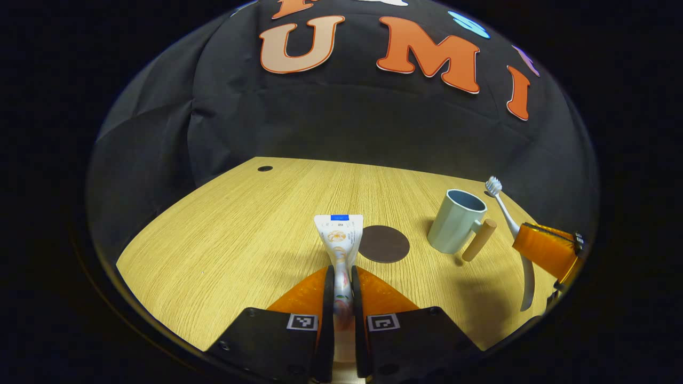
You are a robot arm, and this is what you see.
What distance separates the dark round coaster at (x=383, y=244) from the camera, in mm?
about 272 millimetres

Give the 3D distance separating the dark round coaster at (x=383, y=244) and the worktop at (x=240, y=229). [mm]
about 263 millimetres

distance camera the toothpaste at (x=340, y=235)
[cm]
about 15 centimetres

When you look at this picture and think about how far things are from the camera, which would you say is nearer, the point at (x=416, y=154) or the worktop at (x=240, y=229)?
the worktop at (x=240, y=229)

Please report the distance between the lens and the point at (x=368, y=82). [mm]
about 404 millimetres

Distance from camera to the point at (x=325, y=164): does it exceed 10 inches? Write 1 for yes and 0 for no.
1

